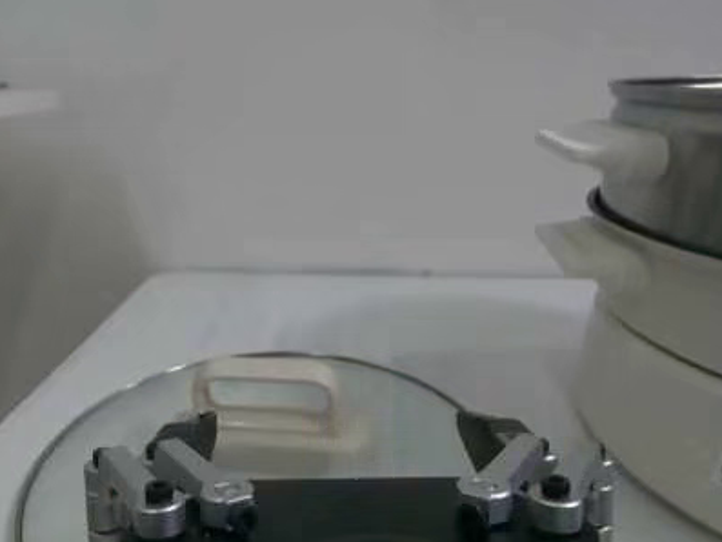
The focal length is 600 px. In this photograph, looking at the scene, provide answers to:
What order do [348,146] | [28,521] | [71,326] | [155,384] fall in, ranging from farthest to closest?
[71,326] > [348,146] > [155,384] > [28,521]

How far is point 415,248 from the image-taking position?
0.70m

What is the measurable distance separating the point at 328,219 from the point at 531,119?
0.787ft

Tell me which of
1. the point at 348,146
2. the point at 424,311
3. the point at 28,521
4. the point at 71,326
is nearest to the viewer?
the point at 28,521

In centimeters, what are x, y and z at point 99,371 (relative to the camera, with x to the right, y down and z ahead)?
(-21.6, 8.3, 47.3)

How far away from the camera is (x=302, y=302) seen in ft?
2.05

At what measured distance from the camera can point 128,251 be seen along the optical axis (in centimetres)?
69.4

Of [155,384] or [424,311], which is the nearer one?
[155,384]

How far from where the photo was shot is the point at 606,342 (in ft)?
1.20

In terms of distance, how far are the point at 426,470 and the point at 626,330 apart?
0.14 meters

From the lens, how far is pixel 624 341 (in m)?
0.35

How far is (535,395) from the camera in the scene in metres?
0.46

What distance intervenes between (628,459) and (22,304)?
681 millimetres

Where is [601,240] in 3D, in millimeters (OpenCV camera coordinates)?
(130, -16, 342)

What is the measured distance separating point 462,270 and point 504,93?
0.20 metres

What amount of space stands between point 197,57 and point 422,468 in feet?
1.59

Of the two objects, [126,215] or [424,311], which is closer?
[424,311]

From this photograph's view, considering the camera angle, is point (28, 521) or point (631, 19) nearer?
point (28, 521)

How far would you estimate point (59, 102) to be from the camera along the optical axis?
25.11 inches

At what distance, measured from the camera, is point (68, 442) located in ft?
1.22

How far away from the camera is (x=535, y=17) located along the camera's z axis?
0.62 metres

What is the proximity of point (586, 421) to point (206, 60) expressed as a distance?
1.645ft

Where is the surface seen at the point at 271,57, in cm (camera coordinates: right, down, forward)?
(-9.5, -22.4, 62.9)
